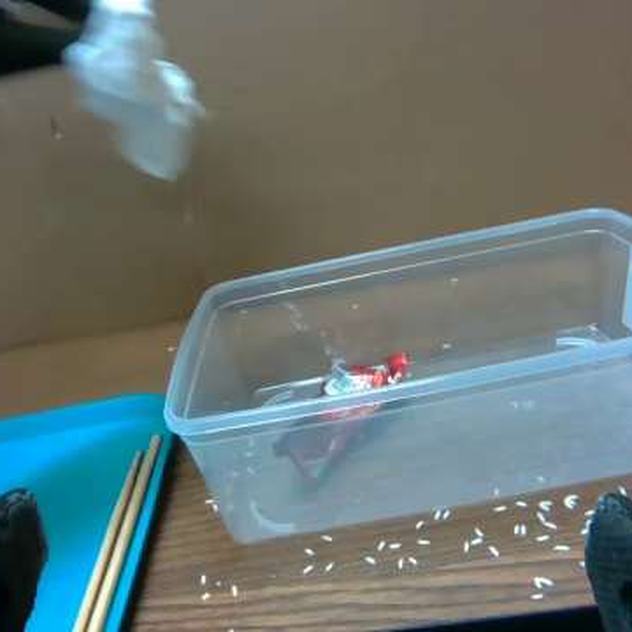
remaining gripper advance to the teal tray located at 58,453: 295 millimetres.
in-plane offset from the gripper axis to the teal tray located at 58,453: Left by 206 millimetres, down by 221 millimetres.
